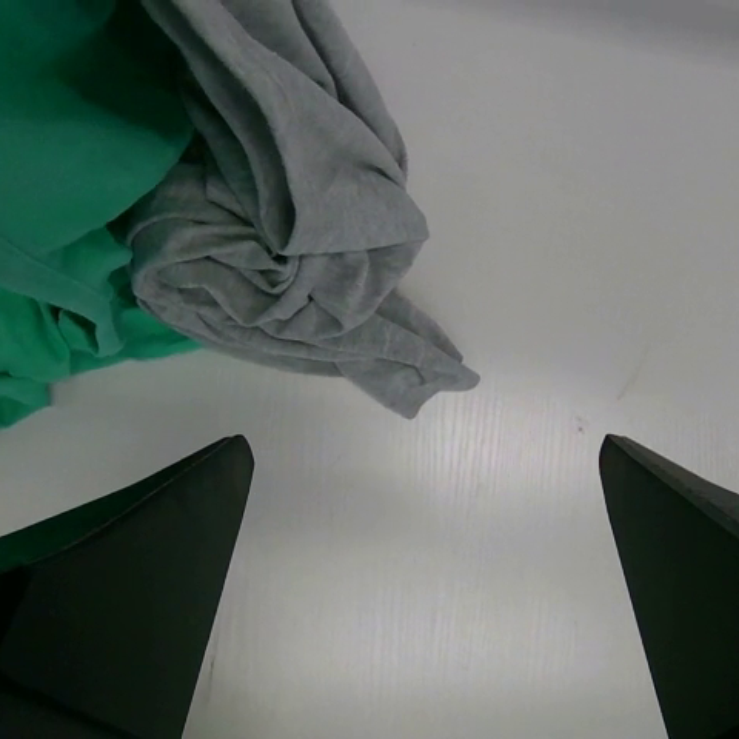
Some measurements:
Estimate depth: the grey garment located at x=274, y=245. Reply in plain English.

Estimated at 27.0 centimetres.

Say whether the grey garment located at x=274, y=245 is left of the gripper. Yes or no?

Yes

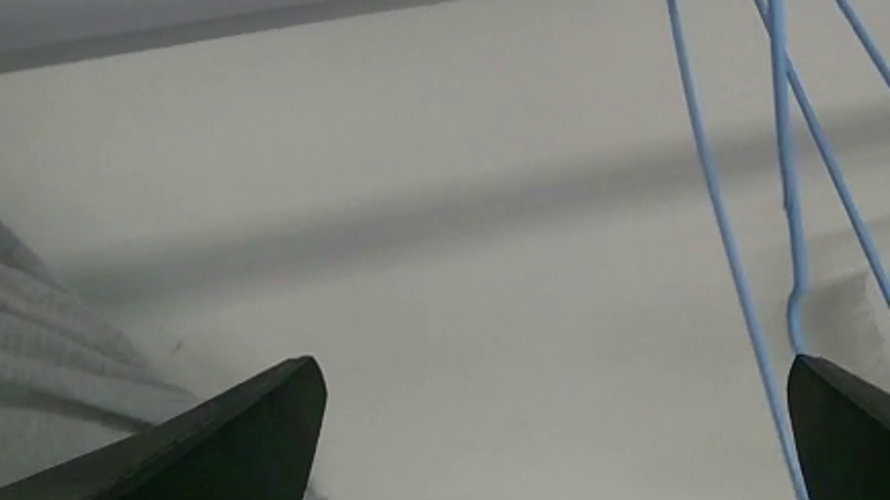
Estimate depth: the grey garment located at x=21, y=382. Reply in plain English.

Estimated at 33.2 centimetres.

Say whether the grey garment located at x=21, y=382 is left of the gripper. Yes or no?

Yes

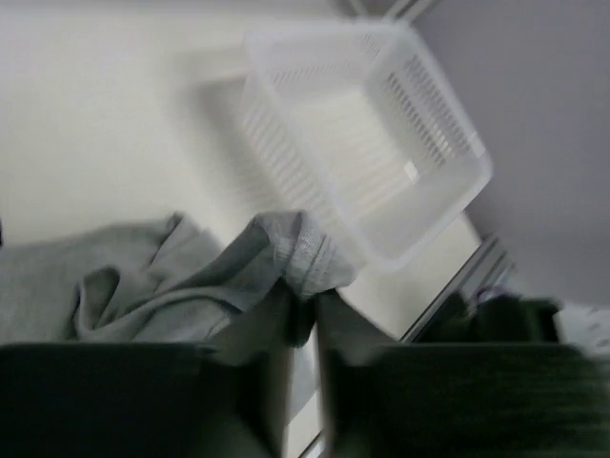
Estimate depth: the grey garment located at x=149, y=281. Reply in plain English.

Estimated at 27.1 centimetres.

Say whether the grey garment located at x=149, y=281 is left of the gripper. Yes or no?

Yes

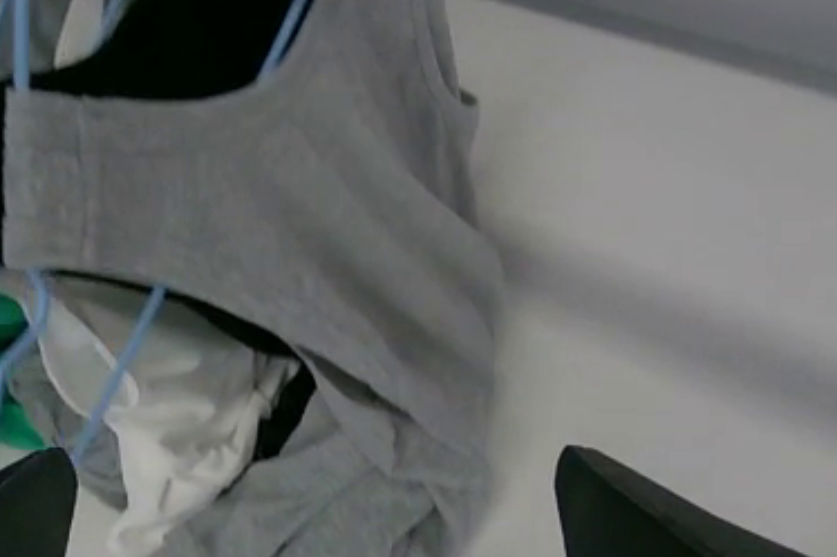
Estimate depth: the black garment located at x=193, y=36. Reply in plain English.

Estimated at 38.9 centimetres.

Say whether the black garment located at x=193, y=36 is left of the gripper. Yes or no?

Yes

